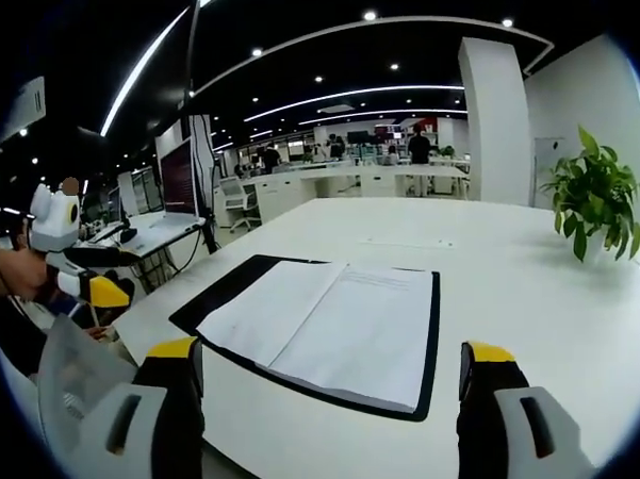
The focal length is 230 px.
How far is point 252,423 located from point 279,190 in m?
2.822

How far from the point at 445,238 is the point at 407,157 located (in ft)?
14.931

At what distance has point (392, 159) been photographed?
394.4 cm

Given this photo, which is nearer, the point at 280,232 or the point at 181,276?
the point at 181,276

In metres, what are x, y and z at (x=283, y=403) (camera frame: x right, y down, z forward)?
(-0.044, 0.189, 0.207)

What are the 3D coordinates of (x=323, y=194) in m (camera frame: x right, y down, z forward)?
(0.048, -0.701, 3.438)

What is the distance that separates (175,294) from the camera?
0.472 meters

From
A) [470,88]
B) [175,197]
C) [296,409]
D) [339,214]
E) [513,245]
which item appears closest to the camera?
[296,409]

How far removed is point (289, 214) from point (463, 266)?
2.564 feet

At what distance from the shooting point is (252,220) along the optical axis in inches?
135.44

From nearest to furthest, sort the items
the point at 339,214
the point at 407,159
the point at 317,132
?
the point at 339,214 < the point at 407,159 < the point at 317,132

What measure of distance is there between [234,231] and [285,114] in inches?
154.38

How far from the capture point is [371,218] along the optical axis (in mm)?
813

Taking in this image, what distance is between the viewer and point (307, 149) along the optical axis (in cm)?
578.0

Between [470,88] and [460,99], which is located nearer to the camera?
[470,88]

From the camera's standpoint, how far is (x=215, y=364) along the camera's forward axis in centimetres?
26.7

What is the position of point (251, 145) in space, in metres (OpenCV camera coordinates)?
(-1.875, -2.592, 5.603)

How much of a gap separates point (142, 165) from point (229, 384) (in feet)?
20.698

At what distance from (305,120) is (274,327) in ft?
20.829

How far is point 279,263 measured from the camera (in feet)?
1.824

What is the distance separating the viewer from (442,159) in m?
4.276

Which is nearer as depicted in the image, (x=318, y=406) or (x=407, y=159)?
(x=318, y=406)

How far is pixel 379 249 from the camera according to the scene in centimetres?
55.8
